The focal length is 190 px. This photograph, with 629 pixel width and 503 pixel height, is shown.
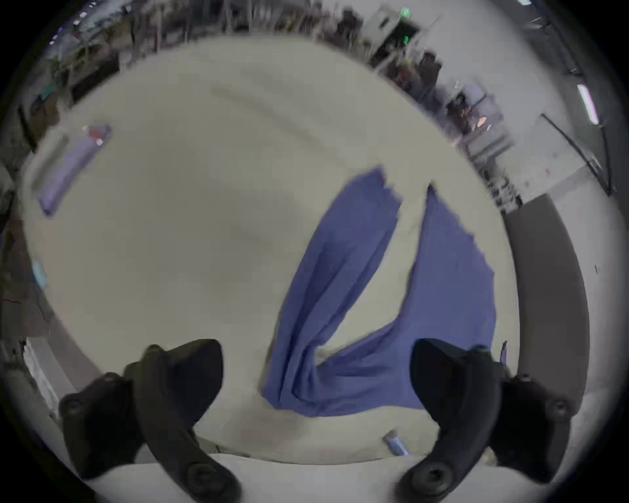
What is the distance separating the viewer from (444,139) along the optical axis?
798mm

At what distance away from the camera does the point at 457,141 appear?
153.71 inches
